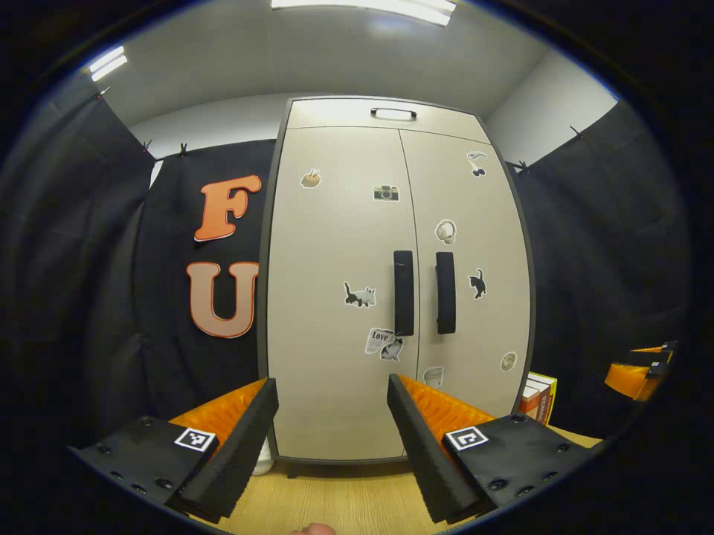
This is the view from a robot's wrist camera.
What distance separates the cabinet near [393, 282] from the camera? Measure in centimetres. 38.1cm from the camera.
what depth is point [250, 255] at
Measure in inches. The camera is 31.8in from point [250, 255].
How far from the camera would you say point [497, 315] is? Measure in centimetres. Somewhere near 38.2cm.
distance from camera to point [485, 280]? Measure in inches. Point [485, 280] sits about 15.4in away.
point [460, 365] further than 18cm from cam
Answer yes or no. Yes.
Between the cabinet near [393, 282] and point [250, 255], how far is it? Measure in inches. I get 24.5in.
